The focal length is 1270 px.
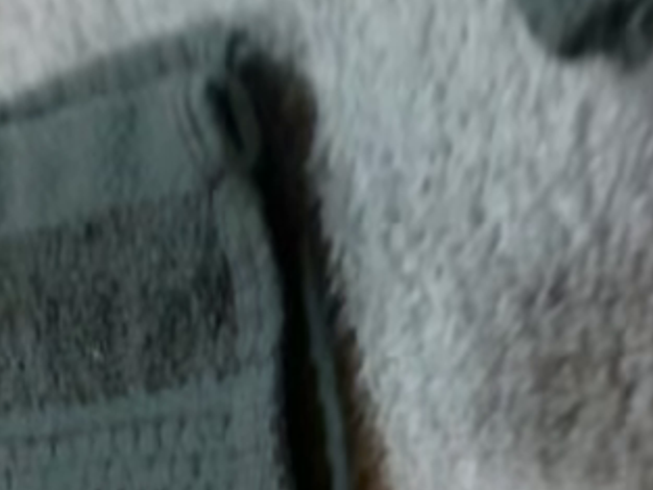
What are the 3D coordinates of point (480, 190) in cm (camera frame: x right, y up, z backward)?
(1.9, 0.7, -15.7)

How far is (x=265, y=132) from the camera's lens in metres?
0.183

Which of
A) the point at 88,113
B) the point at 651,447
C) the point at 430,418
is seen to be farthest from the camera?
the point at 88,113

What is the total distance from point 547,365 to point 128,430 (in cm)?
7.5

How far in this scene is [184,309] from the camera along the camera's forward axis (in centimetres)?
18.7

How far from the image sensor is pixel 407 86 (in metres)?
0.164

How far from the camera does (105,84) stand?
0.200m

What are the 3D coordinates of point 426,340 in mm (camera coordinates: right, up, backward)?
(13, -13, -166)

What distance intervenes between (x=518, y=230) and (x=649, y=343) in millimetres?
22

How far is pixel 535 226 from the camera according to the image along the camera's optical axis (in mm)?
152

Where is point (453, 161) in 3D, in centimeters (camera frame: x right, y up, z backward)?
(1.6, 1.0, -15.9)

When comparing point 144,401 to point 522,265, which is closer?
point 522,265

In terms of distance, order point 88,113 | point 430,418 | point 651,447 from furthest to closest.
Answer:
point 88,113, point 430,418, point 651,447

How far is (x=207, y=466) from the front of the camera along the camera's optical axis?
188 mm

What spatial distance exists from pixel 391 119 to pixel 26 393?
0.090 metres

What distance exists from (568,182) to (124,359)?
81 mm

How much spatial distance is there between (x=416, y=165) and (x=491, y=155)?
0.012 m

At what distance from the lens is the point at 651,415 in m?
0.143

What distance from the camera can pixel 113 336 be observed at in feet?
0.646

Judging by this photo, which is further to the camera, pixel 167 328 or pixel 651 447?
pixel 167 328

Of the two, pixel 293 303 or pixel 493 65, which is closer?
pixel 493 65

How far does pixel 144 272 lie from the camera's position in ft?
0.625

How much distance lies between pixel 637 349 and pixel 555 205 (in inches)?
0.77
